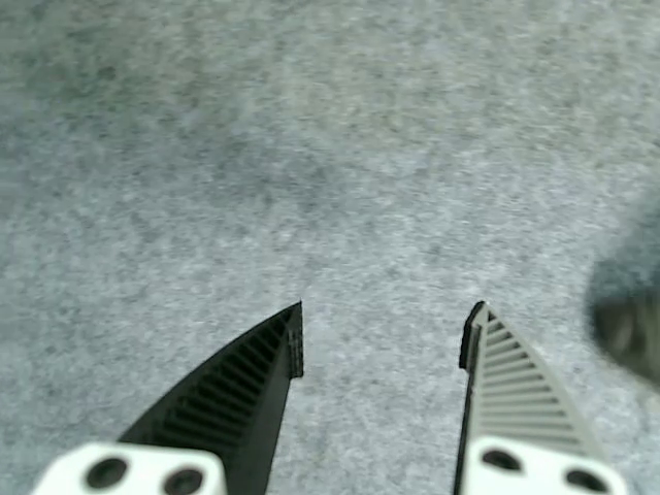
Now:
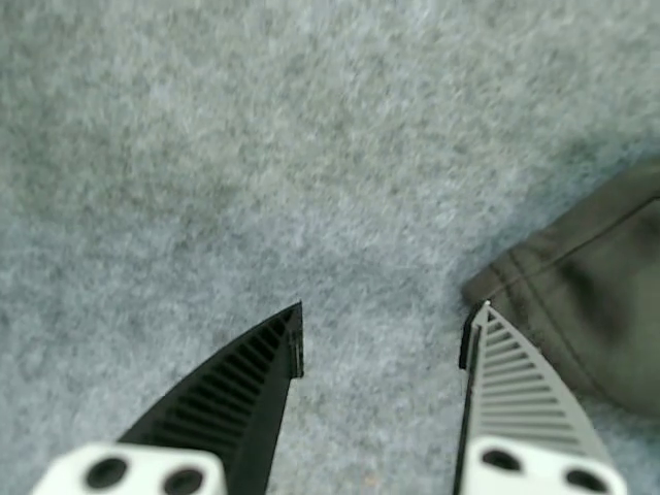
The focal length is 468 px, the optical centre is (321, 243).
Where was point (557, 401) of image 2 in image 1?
on the gripper
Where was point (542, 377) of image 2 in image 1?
on the gripper
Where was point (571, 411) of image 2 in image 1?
on the gripper
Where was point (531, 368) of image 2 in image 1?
on the gripper
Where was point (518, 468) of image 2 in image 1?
on the gripper
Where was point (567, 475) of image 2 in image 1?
on the gripper
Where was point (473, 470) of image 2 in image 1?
on the gripper
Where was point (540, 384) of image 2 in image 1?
on the gripper
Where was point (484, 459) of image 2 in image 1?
on the gripper
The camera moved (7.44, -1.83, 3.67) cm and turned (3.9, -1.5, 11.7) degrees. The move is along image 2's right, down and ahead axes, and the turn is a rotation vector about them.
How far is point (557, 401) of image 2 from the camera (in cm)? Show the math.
Match in image 1: it moves with the camera, so can't triangulate
Depth by eye ≈ 8.9 cm
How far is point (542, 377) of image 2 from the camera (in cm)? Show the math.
Match in image 1: it moves with the camera, so can't triangulate
Depth by eye ≈ 9.5 cm
